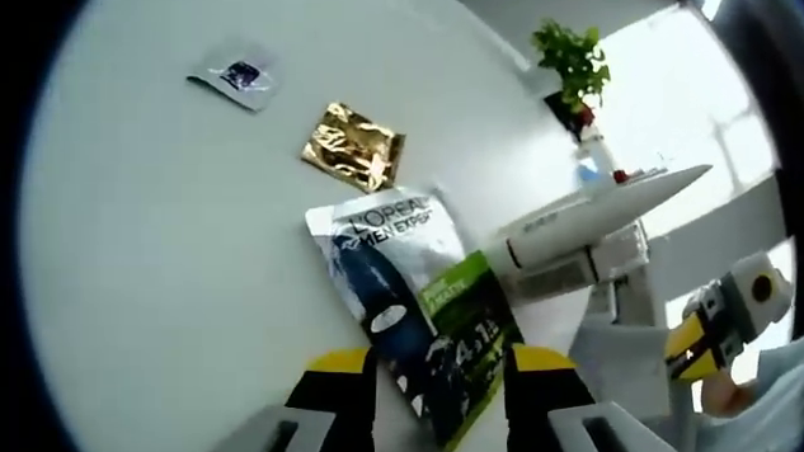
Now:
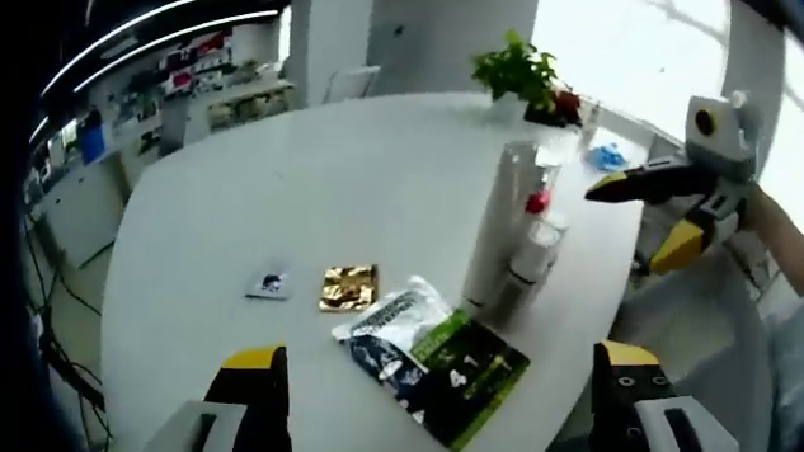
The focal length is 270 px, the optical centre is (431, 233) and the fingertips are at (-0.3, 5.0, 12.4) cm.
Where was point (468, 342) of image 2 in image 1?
[483, 303]
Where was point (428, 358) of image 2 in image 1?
[439, 313]
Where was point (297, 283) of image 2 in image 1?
[280, 97]
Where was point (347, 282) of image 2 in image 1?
[355, 135]
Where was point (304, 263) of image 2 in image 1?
[302, 75]
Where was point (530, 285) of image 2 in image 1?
[595, 278]
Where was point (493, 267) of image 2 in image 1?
[571, 243]
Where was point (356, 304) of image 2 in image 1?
[359, 175]
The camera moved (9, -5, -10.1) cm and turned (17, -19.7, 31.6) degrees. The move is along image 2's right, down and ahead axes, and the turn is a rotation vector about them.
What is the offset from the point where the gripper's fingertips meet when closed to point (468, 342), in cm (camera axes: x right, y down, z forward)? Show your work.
Same point in image 1: (483, 303)
Lens distortion: small
Corrected for the turn = (483, 303) rotated by (-17, 19.7, -31.6) degrees = (667, 334)
Shift in x = 667 - 468 = 199 px
Pixels from centre = 667 - 431 = 236 px
Depth = (focal length * move right - pixels from centre * move ahead) / shift = (270 * 9 - 236 * (-10.1)) / 199 = (2430 - (-2383.6)) / 199 = 4813.6 / 199 = 24.2 cm
Right of the camera ≈ 3.5 cm
Down from the camera ≈ 10.5 cm
Offset = (right, down, depth) - fingertips = (3.5, 10.5, 24.2) - (-0.3, 5.0, 12.4) = (3.8, 5.5, 11.8) cm
Between the fingers? no
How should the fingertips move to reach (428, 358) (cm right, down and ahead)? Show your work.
Same point in image 1: (439, 313)
Lens distortion: small
Corrected for the turn = (439, 313) rotated by (-17, 19.7, -31.6) degrees = (621, 372)
Shift in x = 621 - 428 = 193 px
Pixels from centre = 621 - 431 = 190 px
Depth = (focal length * move right - pixels from centre * move ahead) / shift = (270 * 9 - 190 * (-10.1)) / 193 = (2430 - (-1919)) / 193 = 4349 / 193 = 22.5 cm
Right of the camera ≈ -0.2 cm
Down from the camera ≈ 11.3 cm
Offset = (right, down, depth) - fingertips = (-0.2, 11.3, 22.5) - (-0.3, 5.0, 12.4) = (0.1, 6.3, 10.1) cm
Between the fingers? no
